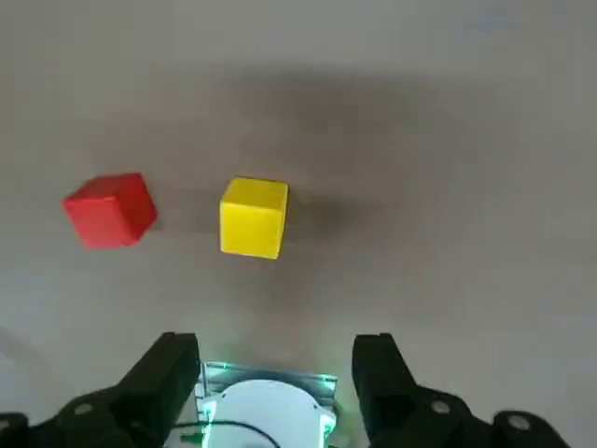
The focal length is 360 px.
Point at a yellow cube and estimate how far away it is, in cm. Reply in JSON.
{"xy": [254, 203], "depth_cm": 28.4}
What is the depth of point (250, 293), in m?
0.396
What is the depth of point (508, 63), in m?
0.257
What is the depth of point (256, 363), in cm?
46.0
